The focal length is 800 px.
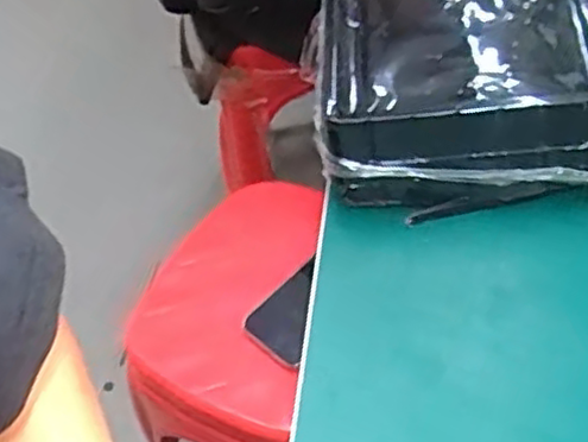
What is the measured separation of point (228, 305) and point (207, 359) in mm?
58

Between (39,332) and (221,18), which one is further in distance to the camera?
(221,18)

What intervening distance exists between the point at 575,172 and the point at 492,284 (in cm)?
8.2

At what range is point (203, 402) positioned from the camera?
0.758 metres

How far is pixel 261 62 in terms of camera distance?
1047mm

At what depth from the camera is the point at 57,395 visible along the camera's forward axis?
1.249 feet

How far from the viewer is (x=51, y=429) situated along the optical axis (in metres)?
0.373

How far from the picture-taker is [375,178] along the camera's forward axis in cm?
46.0

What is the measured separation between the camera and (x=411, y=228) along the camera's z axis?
47.6 cm

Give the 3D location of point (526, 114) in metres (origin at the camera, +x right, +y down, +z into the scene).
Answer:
(0.128, -0.059, 0.427)

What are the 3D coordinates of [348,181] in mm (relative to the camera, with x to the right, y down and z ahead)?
(32, -23, 464)

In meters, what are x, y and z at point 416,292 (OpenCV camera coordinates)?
(0.071, 0.041, 0.455)

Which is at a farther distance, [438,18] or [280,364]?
[280,364]

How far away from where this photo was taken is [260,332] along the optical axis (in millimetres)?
787

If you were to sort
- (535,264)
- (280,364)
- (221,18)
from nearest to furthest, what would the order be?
1. (535,264)
2. (280,364)
3. (221,18)

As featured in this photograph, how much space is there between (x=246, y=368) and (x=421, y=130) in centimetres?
39.4

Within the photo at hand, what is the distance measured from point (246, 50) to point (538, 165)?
653mm

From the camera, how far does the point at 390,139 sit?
0.447m

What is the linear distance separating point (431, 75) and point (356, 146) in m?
0.085

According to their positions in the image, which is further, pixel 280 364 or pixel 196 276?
pixel 196 276

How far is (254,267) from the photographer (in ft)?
2.732

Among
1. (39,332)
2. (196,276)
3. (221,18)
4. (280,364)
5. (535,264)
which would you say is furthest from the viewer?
(221,18)

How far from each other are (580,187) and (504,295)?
0.080m
